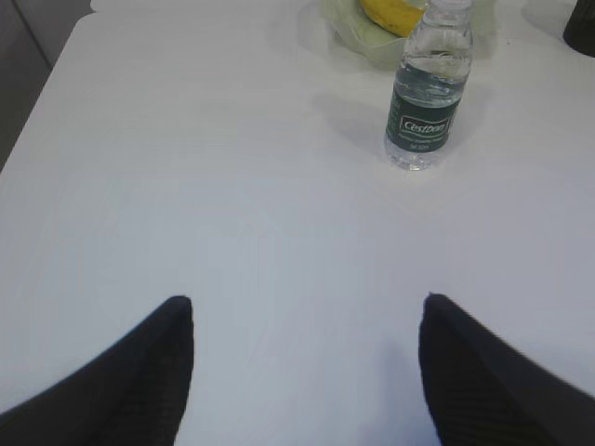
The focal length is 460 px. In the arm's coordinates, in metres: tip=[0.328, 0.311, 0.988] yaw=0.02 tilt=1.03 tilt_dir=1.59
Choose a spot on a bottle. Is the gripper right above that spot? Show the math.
Bottle: pixel (432, 73)
Spot straight below the gripper: below the image
Error right in the image ~ 0.103 m
Error up in the image ~ 0.259 m
Image right, in the arm's axes = (cos(yaw), sin(yaw)) = (cos(0.02), sin(0.02)) = (1.000, 0.020)
Image up, in the arm's axes = (-sin(yaw), cos(yaw)) = (-0.020, 1.000)
Move = error right * image right + error up * image up = 0.103 * (1.000, 0.020) + 0.259 * (-0.020, 1.000) = (0.098, 0.261) m
Goal = tip + move = (0.328, 0.311) + (0.098, 0.261) = (0.426, 0.572) m
Length of the move = sqrt(0.098**2 + 0.261**2) = 0.279 m
Lined up (within 0.02 m)? 0.279 >= 0.02, so no
